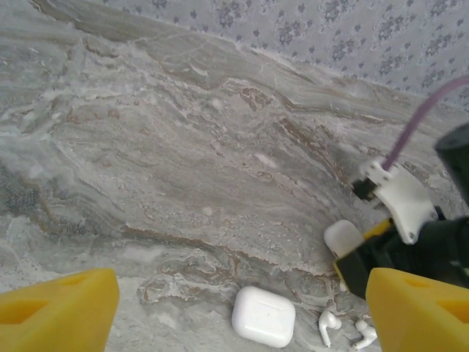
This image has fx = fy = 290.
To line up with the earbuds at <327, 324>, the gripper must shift right.
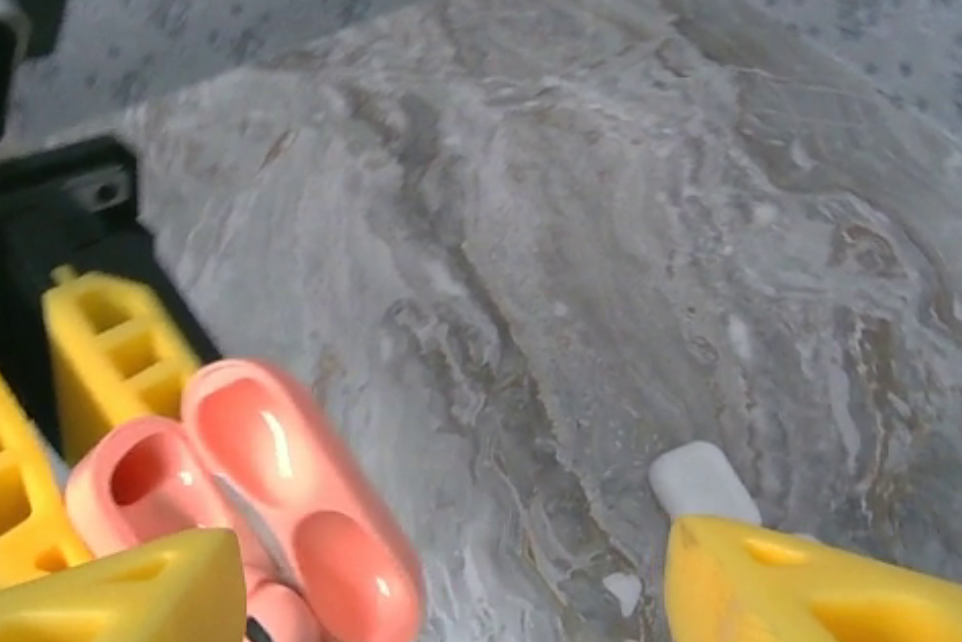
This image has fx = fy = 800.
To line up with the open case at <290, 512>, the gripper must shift left.
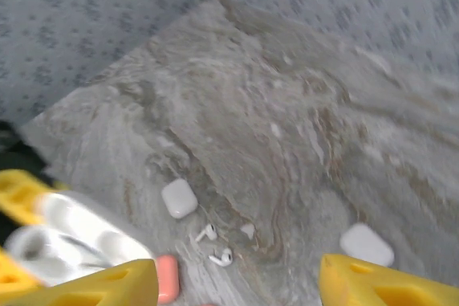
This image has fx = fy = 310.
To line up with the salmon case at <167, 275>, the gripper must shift left.
